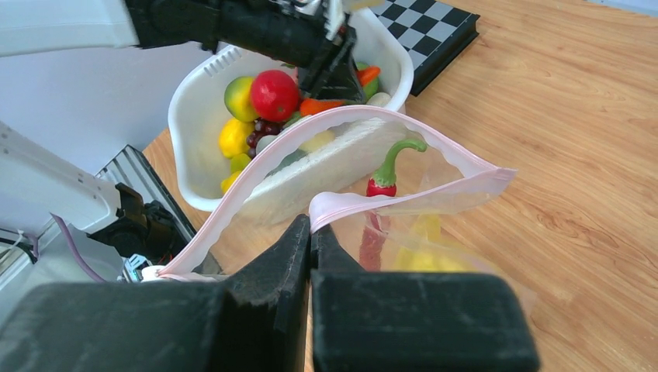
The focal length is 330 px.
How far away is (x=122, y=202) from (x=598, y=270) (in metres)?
0.615

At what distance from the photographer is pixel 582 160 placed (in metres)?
0.423

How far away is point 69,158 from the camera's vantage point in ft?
2.309

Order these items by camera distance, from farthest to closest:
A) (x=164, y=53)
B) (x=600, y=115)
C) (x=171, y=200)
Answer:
(x=164, y=53)
(x=171, y=200)
(x=600, y=115)

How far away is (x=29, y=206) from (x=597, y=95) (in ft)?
3.429

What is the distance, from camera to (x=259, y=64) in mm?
561

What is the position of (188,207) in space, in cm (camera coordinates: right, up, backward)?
(-25.6, -4.3, -62.1)

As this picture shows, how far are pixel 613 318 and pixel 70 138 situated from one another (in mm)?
927

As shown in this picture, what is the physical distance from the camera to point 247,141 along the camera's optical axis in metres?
0.575

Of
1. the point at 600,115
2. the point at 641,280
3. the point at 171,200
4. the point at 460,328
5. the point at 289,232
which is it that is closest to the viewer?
the point at 460,328

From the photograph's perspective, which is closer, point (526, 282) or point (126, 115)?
point (526, 282)

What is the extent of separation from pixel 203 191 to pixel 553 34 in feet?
1.920

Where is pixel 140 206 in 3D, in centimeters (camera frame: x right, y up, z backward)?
(-28.9, -3.5, -51.6)

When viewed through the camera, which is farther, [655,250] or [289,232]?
[655,250]

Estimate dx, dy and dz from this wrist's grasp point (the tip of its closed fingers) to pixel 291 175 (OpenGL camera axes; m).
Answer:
(-0.034, 0.028, -0.239)

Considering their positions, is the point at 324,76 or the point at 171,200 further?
the point at 171,200

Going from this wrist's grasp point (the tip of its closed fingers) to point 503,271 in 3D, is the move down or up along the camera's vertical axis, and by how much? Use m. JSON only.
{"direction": "down", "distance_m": 0.088}

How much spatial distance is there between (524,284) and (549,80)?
11.91 inches

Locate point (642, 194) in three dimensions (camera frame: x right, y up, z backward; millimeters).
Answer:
(369, -13, -384)

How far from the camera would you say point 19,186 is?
0.369 metres

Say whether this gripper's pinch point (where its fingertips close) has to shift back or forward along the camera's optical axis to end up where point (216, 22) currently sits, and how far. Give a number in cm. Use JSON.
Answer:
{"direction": "forward", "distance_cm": 16.1}

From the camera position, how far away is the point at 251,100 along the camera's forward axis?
51.9 centimetres

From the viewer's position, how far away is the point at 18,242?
709mm

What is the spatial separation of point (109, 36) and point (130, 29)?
0.019 metres

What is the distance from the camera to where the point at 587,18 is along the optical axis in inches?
19.91

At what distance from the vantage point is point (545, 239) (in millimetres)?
399

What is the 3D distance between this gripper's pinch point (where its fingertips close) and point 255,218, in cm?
35.1
